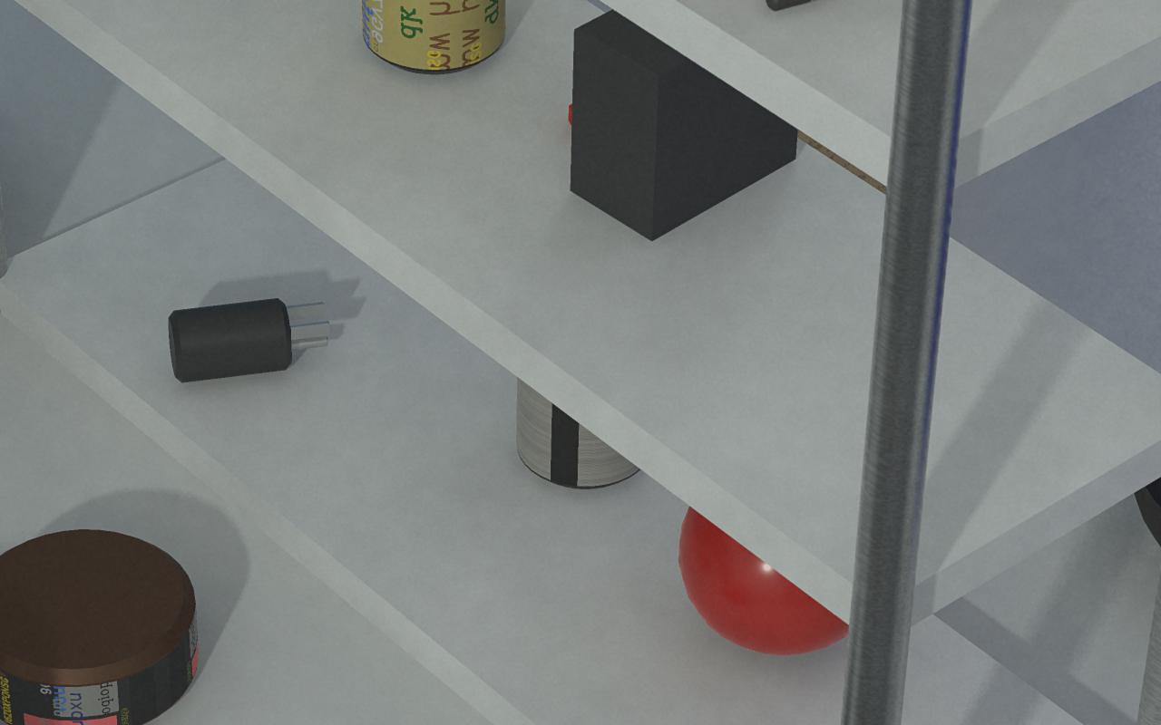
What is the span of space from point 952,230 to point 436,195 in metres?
0.372

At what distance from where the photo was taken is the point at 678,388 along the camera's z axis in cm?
129.4

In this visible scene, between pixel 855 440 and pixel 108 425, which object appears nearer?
pixel 855 440

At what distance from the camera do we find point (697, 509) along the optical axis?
4.172ft

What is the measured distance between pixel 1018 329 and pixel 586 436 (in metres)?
0.228

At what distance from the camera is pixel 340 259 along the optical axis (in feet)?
5.344

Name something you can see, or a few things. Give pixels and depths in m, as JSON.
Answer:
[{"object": "box", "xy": [662, 130], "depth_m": 1.330}]

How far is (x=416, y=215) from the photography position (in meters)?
1.367

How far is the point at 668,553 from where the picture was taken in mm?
1488

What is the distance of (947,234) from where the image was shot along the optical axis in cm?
111.7

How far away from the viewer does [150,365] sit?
1571mm

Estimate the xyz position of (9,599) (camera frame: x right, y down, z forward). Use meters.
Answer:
(-0.209, 0.087, 1.433)

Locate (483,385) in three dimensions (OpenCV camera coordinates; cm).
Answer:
(-3.9, 0.9, 156.5)

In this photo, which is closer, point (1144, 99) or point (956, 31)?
point (956, 31)

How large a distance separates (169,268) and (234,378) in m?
0.079

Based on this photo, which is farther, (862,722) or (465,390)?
(465,390)

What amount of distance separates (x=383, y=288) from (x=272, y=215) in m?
0.070

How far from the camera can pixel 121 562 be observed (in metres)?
1.450
